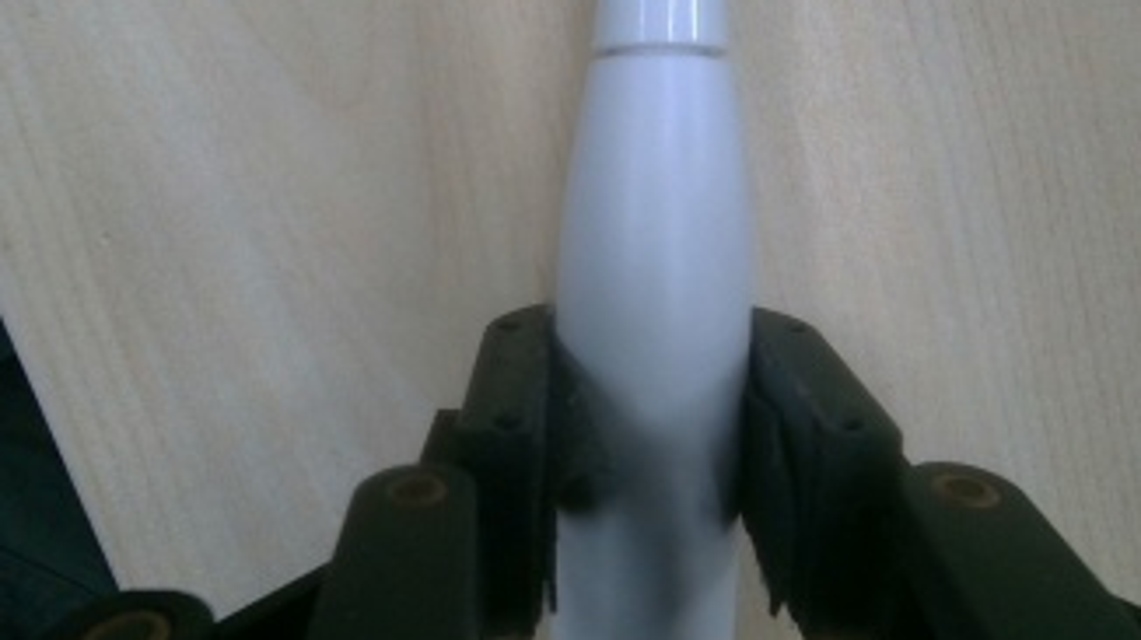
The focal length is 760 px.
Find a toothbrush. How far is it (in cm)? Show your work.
Location: (652, 243)
Endpoints: (554, 314), (747, 314)
Apparent span = 747 − 554 = 193 px
True span ≈ 2.2 cm
Distance from the camera = focal length × true span / apparent span = 760 × 2.2 / 193 = 8.7 cm
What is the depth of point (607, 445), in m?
0.09
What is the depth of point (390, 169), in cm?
11.3
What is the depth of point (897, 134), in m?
0.11
